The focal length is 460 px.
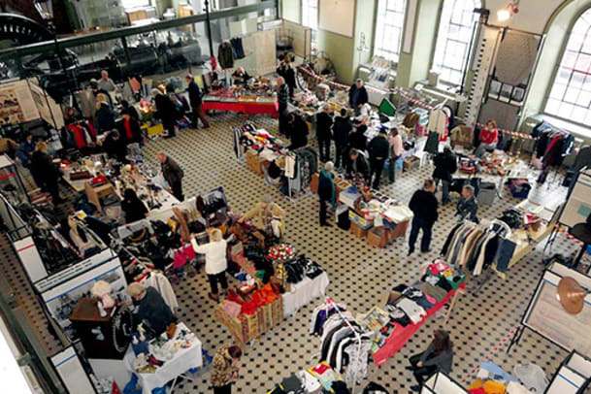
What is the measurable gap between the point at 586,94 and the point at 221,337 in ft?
35.9

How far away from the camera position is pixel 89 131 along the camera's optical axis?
485 inches

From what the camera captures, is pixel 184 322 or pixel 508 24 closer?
pixel 184 322

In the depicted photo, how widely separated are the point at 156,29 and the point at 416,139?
9229 millimetres

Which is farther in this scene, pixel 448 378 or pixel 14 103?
pixel 14 103

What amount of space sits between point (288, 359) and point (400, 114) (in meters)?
10.2

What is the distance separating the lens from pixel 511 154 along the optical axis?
41.8 feet

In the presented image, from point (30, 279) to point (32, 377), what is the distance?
13.7 ft

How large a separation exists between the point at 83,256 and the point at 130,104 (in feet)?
26.5

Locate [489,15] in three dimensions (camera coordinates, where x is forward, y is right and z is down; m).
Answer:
(12.53, 5.24, -4.92)

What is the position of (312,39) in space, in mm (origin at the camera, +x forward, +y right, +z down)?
(17203, 648, -5848)

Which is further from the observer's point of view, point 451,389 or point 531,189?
point 531,189

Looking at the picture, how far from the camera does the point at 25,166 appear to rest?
448 inches

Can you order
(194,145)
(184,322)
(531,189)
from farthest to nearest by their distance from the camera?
(194,145), (531,189), (184,322)

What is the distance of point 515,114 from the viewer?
41.6 ft

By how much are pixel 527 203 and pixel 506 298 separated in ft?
7.16

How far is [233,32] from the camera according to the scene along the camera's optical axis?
55.5ft

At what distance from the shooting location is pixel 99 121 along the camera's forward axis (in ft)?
40.5

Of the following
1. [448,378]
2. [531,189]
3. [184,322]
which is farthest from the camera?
[531,189]

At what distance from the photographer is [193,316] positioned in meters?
8.30

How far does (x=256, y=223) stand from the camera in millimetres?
10328

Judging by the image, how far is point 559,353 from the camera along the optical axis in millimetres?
7656

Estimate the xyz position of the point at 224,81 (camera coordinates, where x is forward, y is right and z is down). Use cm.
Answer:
(1599, -244, -400)
